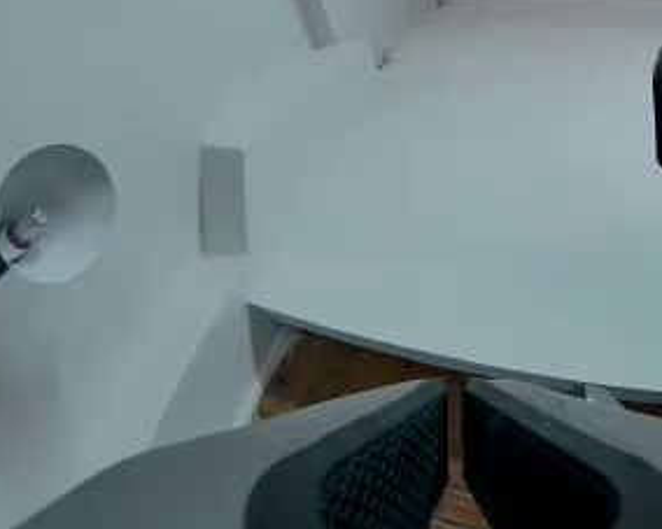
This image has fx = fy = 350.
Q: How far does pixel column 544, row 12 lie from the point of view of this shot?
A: It's 955 mm away.
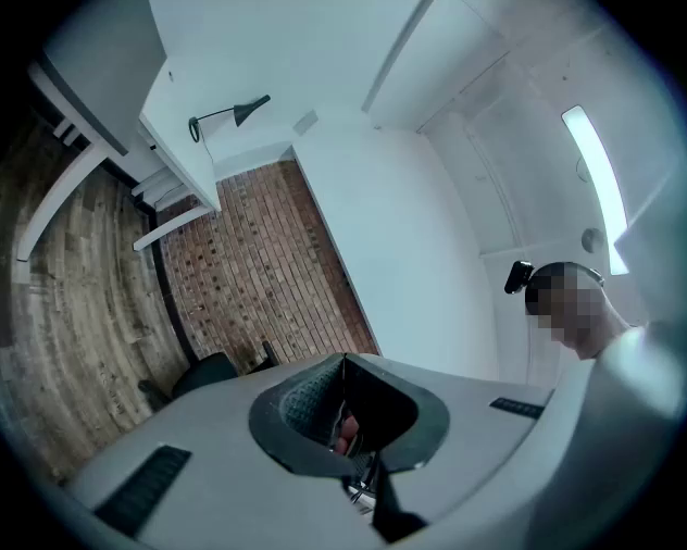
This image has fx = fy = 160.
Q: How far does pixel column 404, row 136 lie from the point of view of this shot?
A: It's 1427 mm away.
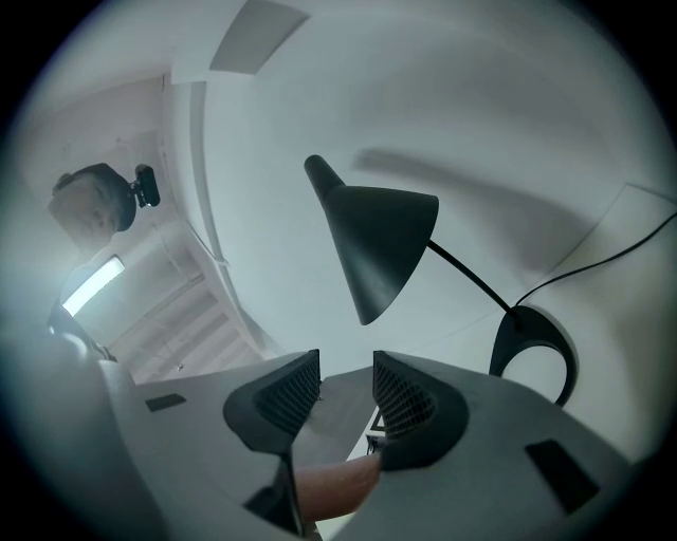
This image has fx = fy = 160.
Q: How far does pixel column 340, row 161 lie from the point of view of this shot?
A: It's 295 mm away.
